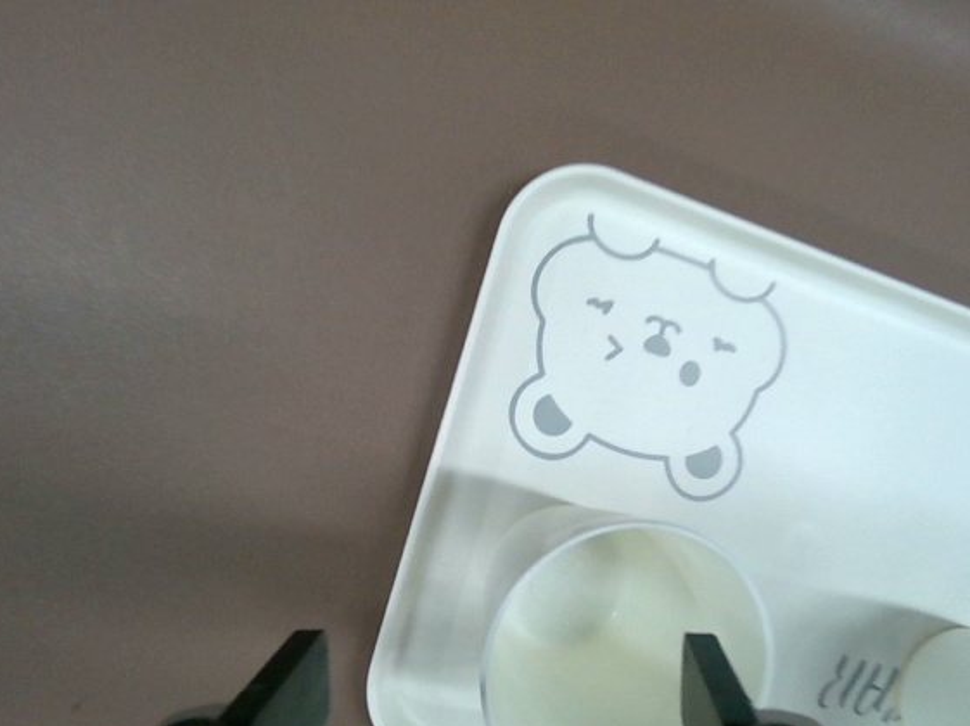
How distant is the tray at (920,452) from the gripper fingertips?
about 20.6 centimetres

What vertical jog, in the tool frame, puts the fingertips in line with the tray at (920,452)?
up: 4.0 centimetres

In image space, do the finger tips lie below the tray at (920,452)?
yes

